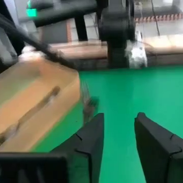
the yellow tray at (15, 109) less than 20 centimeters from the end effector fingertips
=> No.
